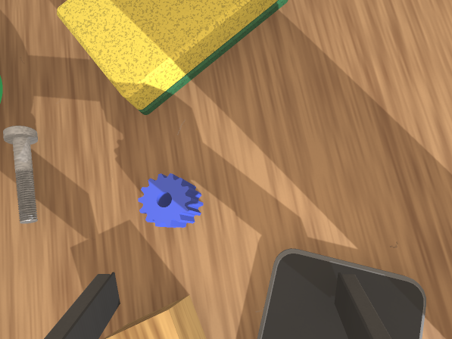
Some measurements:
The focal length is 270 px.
[request] What distance lies between the sponge @ x=160, y=39 and the tips of the gripper? Roughly is fine.
[reply] 13 centimetres
[request] Tell me the horizontal and vertical moves to align the end effector with the bolt @ x=23, y=169. Roughly is fine.
[reply] 11 centimetres to the left; 4 centimetres up
[request] how far to the gear @ x=163, y=199 from the fingertips
Roughly is fine.
[reply] 5 centimetres
[request] Point the gripper at the spot at x=185, y=82: going by the camera picture, up or down?
[reply] up
[request] Operator check: the spot at x=185, y=82 left or right of TCP?
[reply] left
[request] How much farther forward along the approach axis is the bolt @ x=23, y=169 than the fingertips? Roughly is fine.
[reply] 5 centimetres
[request] Estimate the distance between the camera and the spot at x=185, y=82. Roughly is fine.
[reply] 16 centimetres
